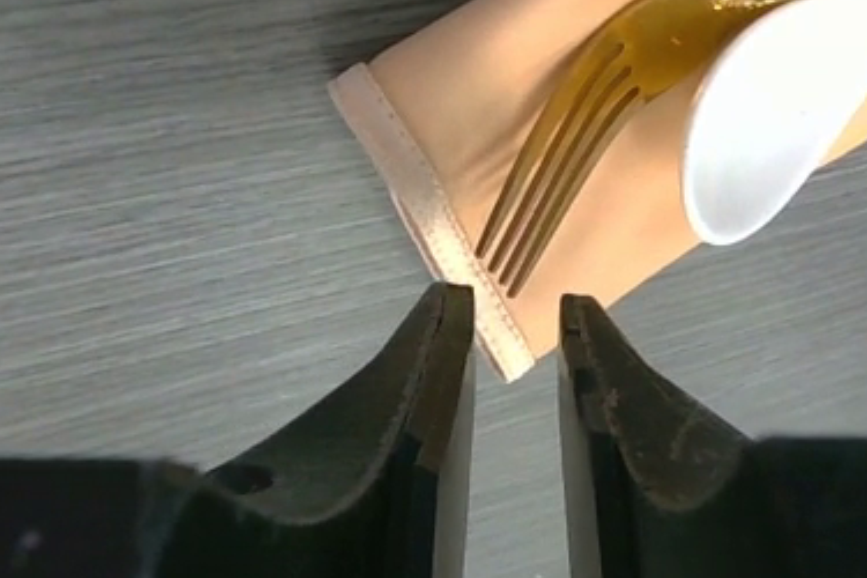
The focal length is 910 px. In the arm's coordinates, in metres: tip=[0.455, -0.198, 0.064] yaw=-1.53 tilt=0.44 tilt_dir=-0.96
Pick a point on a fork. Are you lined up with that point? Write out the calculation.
Fork: pixel (667, 33)
Going straight down, the gripper lands at: (464, 212)
Gap right in the picture ≈ 0.042 m
Gap up in the picture ≈ 0.027 m
Picture right, in the arm's axes = (cos(yaw), sin(yaw)) = (cos(-1.53), sin(-1.53)) = (0.041, -0.999)
Picture up, in the arm's axes = (-sin(yaw), cos(yaw)) = (0.999, 0.041)
Move = gap right × picture right + gap up × picture up = 0.042 × (0.041, -0.999) + 0.027 × (0.999, 0.041) = (0.029, -0.041) m
New position = tip + move = (0.455, -0.198) + (0.029, -0.041) = (0.484, -0.239) m
Length of the move = √(0.029² + (-0.041)²) = 0.050 m
Lined up (within 0.02 m)? 0.050 ≥ 0.02, so no
